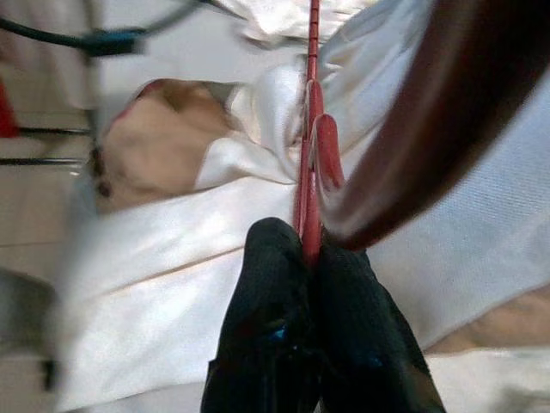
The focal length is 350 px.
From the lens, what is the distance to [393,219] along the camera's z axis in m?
0.059

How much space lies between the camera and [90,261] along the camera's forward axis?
0.643ft

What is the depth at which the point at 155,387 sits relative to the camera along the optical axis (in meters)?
0.183

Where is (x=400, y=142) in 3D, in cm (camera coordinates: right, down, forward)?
(1.9, -1.0, 5.3)

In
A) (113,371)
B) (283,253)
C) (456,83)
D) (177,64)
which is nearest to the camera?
(456,83)

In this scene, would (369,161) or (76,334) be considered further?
(76,334)

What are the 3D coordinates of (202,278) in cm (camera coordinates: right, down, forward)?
(-3.9, 3.9, 18.6)

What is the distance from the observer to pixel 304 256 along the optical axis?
0.246 ft

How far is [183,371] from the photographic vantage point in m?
0.185

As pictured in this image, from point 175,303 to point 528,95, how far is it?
0.176 metres

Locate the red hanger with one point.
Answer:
(309,163)

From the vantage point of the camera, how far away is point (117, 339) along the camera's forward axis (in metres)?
0.180

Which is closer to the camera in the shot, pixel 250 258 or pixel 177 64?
pixel 250 258

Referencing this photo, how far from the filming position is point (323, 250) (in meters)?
0.076

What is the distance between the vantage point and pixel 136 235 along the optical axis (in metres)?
0.197

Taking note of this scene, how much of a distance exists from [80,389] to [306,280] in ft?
0.538

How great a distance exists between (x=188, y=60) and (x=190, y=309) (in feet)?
0.941

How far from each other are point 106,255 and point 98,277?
0.040ft
